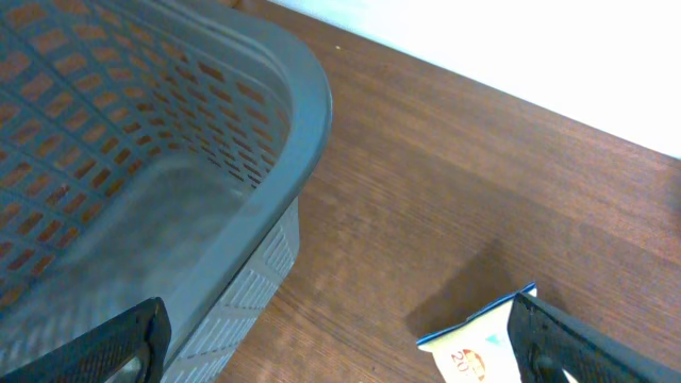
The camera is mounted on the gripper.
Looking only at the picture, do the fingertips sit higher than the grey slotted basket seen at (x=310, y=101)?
No.
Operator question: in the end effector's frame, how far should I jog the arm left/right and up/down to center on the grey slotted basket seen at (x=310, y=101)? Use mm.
15 mm to the left / 37 mm up.
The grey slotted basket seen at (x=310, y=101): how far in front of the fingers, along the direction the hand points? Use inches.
About 4.1 in.
